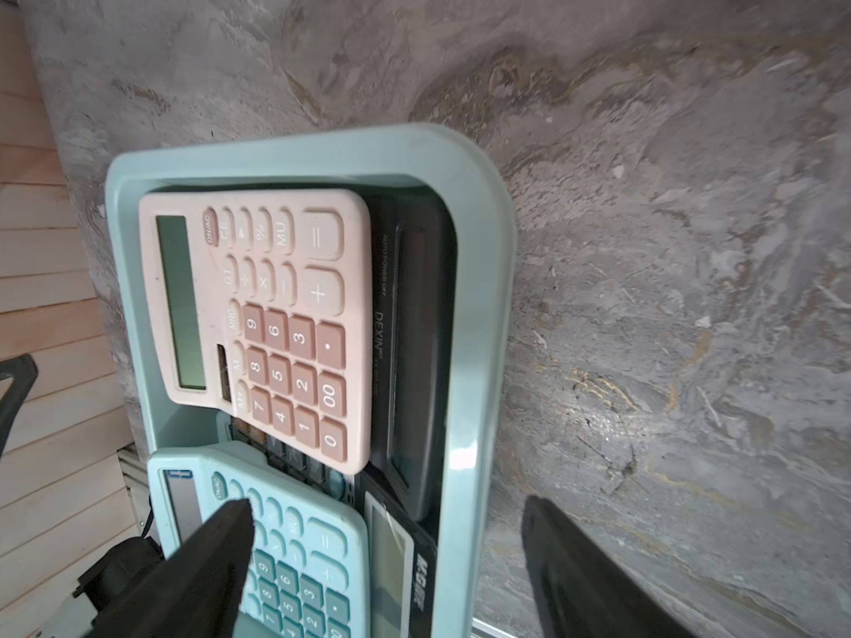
the blue calculator at x=306, y=586 approach depth from the gripper tips (m) ... 0.053
gripper line-up move for the light aqua storage box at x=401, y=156 (m; count right and down as positive) ... 0.002, -0.080
tool-frame planar end effector move to the blue calculator at x=306, y=586 (m; use signs: + is right and down) ... -0.048, 0.129
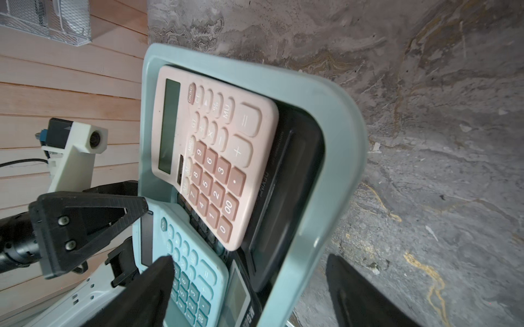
the light aqua storage box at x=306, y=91 approach depth from the gripper tips (m) ... 0.021
gripper line-up move for the light aqua storage box (m; use signs: + is right and down) ... 0.023, -0.078
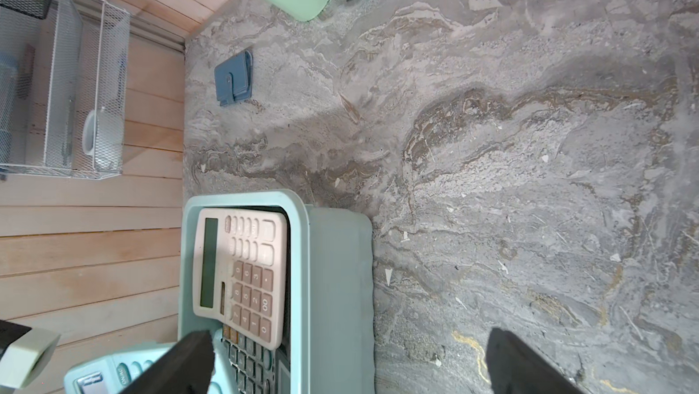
the light aqua storage box at x=332, y=362 approach depth from the gripper tips (m) ... 0.113
gripper line-up move for the light aqua storage box at x=332, y=362 (m; use signs: + is right and down) ... -0.020, 0.180
